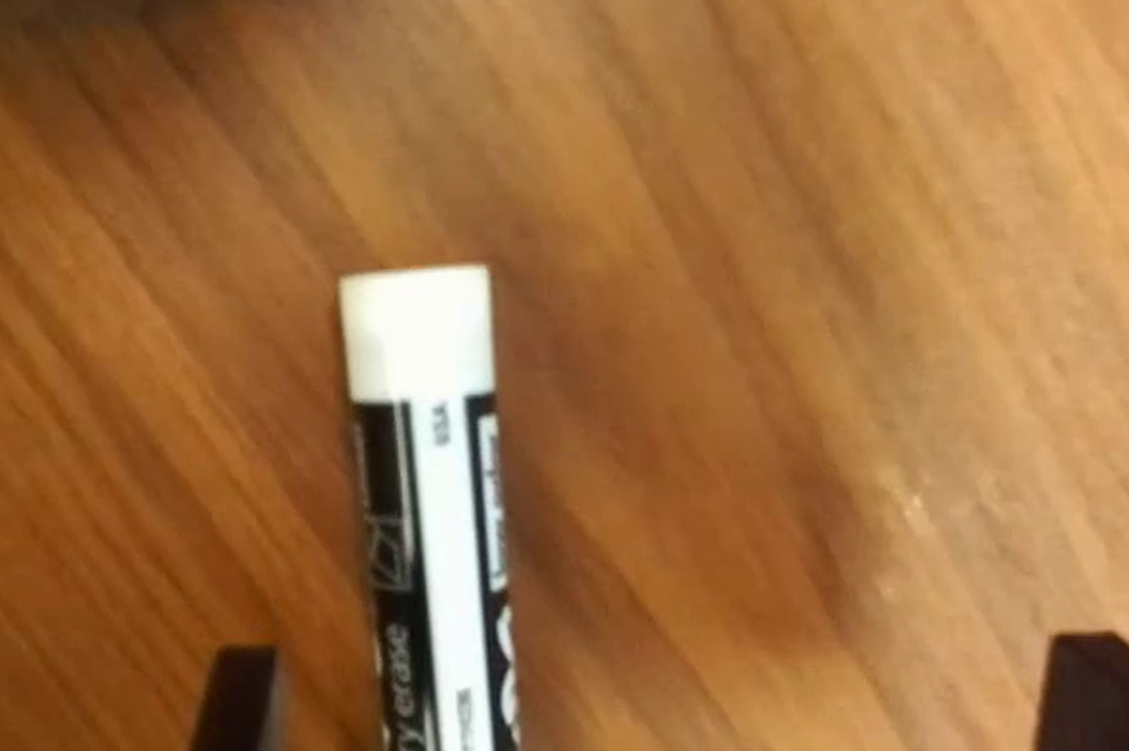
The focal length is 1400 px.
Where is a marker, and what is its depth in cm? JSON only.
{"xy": [412, 311], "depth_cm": 16.9}
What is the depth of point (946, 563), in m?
0.192
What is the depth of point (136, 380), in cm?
18.4
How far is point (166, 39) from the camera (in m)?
0.177
